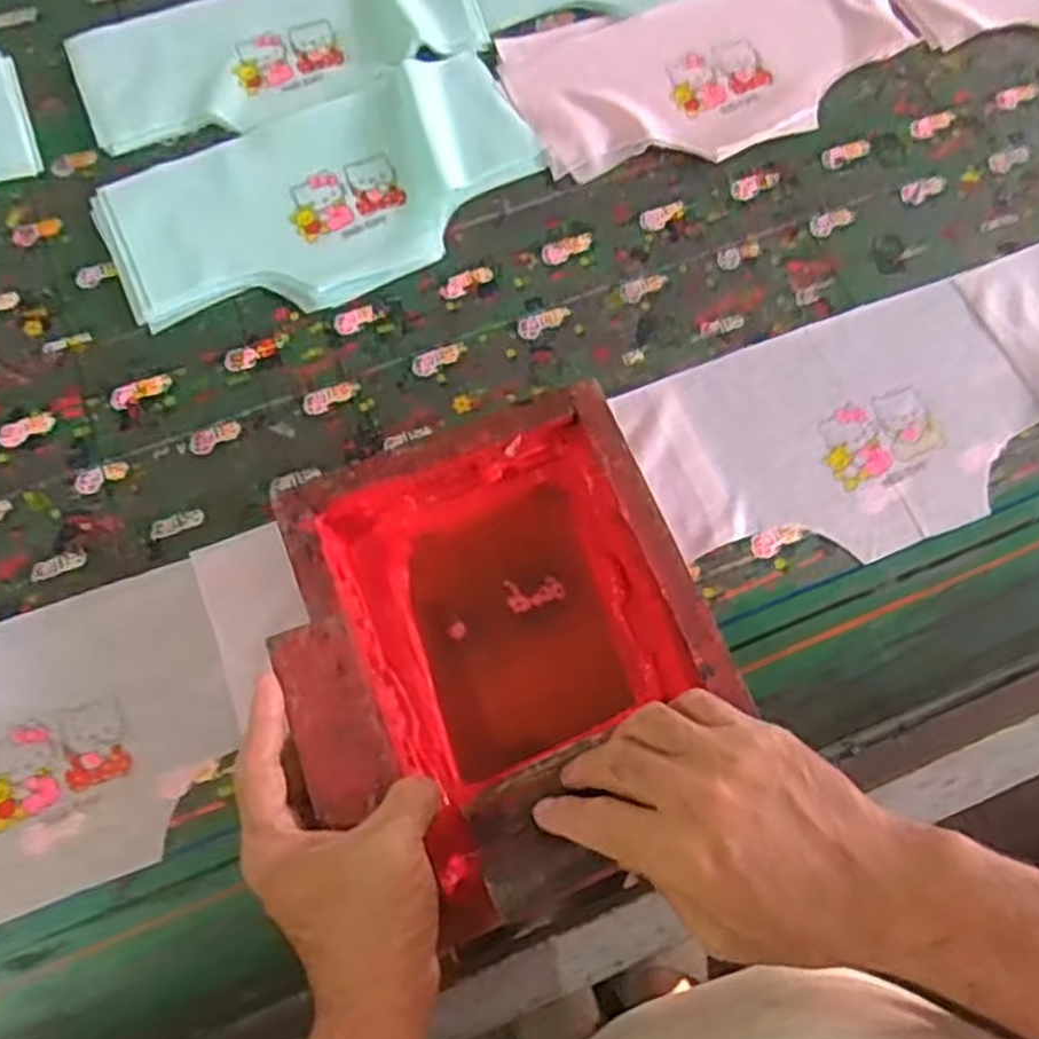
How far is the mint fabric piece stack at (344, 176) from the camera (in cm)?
62.9
